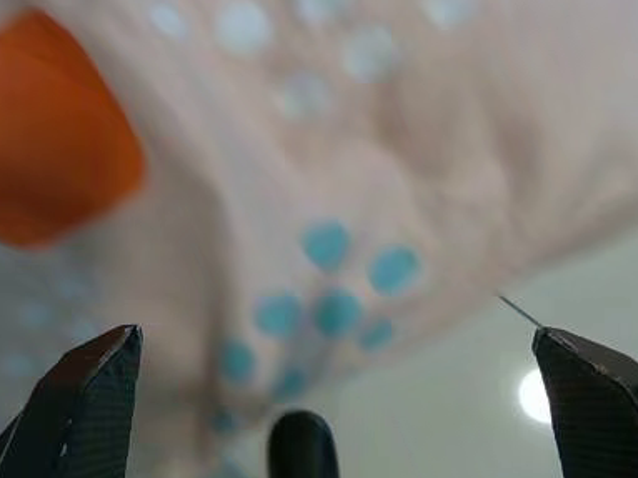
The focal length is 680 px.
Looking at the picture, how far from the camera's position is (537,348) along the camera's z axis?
116 mm

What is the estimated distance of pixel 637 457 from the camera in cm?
8.2

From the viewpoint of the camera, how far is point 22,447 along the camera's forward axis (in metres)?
0.076

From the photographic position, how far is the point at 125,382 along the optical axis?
0.101 meters

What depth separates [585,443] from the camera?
0.317 feet

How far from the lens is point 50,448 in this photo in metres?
0.076

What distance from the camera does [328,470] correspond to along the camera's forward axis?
539 millimetres

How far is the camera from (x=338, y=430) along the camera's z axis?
692 millimetres

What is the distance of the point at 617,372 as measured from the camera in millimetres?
91
